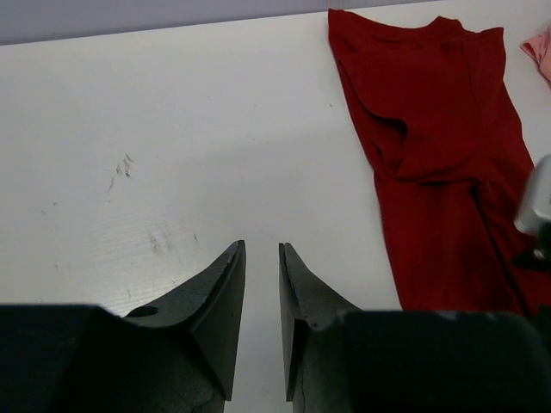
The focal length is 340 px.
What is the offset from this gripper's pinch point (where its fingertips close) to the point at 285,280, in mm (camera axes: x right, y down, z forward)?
(9, 3, -50)

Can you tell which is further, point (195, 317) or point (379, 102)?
point (379, 102)

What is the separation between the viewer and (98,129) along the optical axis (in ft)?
1.153

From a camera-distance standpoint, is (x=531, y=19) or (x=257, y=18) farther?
(x=531, y=19)

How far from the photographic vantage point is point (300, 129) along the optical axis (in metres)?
0.389

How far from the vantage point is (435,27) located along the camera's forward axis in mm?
465

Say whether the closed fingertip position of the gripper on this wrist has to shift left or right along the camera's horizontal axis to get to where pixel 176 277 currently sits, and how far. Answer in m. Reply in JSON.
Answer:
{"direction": "left", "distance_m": 0.085}

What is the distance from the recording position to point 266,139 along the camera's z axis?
37.7 cm

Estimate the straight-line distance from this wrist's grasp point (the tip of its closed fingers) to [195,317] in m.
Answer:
0.082

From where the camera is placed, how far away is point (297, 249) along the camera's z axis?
1.120 ft

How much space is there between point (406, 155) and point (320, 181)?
105 mm

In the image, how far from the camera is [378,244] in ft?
1.168

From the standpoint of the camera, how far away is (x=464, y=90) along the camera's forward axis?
0.423 m

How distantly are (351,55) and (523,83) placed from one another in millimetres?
260

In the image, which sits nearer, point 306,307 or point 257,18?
point 306,307

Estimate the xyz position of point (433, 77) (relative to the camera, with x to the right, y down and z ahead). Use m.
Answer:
(0.203, -0.168, 0.426)

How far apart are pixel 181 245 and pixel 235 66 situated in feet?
0.739

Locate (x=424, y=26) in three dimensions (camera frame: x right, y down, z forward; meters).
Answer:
(0.211, -0.257, 0.470)

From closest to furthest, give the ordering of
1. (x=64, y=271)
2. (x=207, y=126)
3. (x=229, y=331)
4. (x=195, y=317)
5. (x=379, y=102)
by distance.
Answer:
(x=195, y=317) → (x=229, y=331) → (x=64, y=271) → (x=207, y=126) → (x=379, y=102)

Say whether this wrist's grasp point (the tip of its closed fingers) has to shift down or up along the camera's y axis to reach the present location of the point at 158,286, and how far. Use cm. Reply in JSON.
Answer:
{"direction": "down", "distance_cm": 5.4}

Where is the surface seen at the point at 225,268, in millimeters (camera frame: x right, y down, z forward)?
(-15, 19, 106)

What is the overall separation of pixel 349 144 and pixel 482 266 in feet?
0.636

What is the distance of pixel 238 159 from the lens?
36.5 centimetres

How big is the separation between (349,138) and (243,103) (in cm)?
13.1

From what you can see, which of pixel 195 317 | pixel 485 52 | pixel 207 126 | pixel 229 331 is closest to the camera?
pixel 195 317

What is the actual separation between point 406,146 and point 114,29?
368 mm

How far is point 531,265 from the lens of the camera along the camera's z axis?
29.5cm
